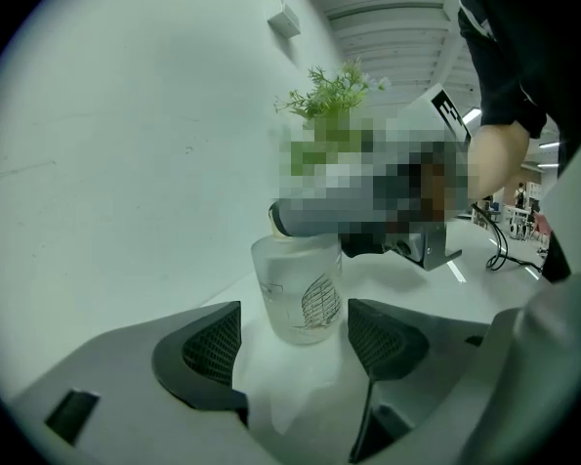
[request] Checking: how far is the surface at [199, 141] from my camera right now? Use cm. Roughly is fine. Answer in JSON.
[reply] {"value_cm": 14}
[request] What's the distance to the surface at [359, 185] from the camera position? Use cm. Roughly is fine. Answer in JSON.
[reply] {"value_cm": 7}
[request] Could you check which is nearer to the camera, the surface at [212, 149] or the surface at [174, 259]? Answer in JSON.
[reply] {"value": "surface at [174, 259]"}
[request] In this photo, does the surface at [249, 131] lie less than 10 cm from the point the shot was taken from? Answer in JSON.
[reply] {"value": false}
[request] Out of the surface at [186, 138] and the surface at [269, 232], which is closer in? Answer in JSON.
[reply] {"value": "surface at [186, 138]"}
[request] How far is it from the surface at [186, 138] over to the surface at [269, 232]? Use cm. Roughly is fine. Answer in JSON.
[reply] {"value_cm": 19}
